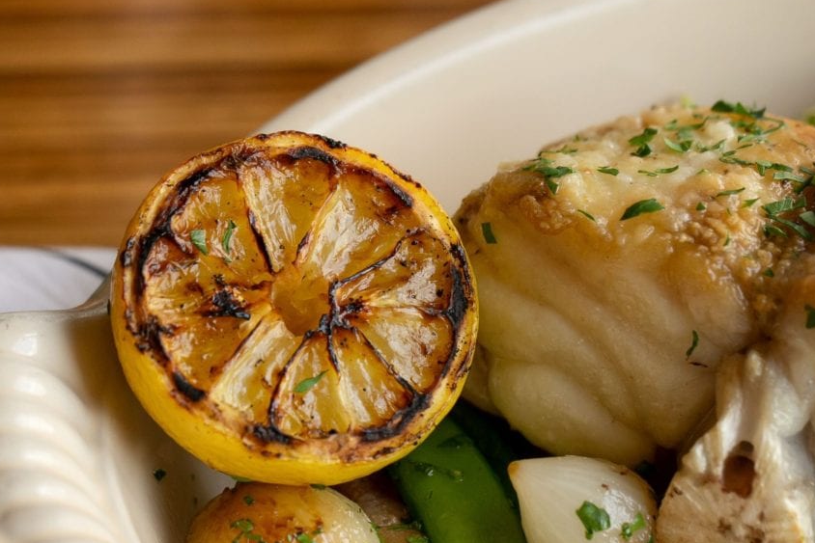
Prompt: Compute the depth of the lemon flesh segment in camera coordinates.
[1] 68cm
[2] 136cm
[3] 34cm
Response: [3] 34cm

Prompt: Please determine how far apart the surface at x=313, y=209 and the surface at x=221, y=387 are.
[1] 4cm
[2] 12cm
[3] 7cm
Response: [1] 4cm

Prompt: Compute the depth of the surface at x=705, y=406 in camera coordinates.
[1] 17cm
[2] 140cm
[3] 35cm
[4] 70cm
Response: [3] 35cm

